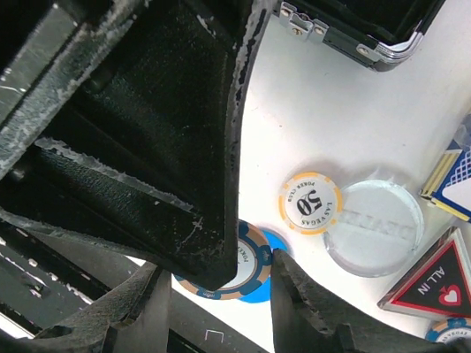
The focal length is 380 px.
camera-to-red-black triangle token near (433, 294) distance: 244mm.
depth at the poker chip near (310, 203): 242mm.
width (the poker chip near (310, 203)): 39mm.
